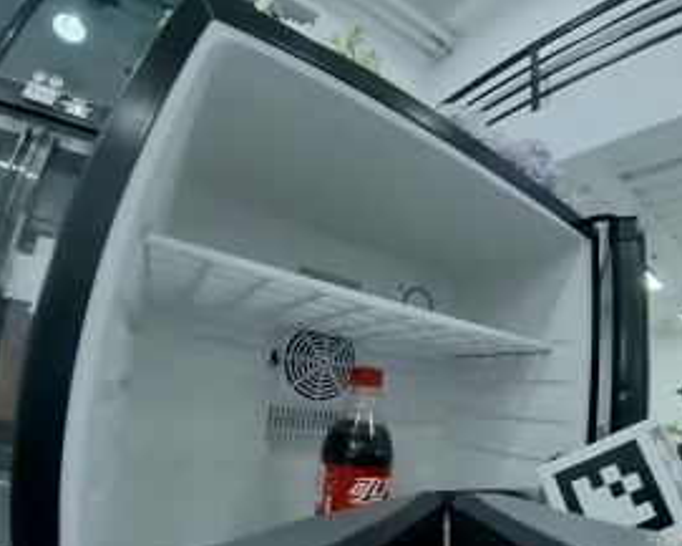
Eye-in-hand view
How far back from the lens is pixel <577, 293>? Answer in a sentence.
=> It's 0.333 metres away.
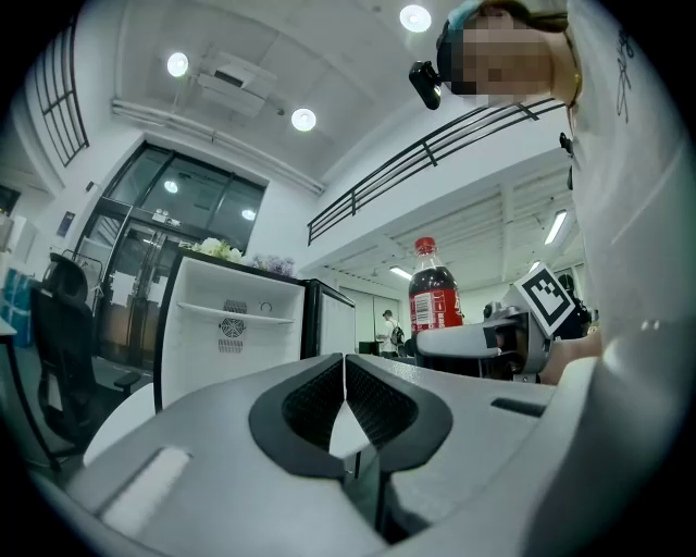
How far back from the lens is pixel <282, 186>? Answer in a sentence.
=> It's 3.751 metres away.
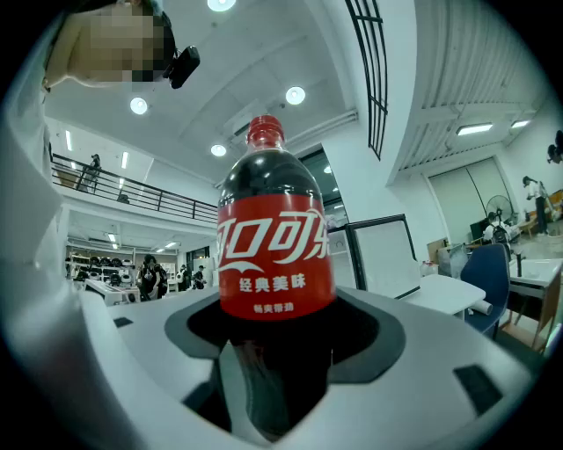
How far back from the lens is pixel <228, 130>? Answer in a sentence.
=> It's 3.676 metres away.
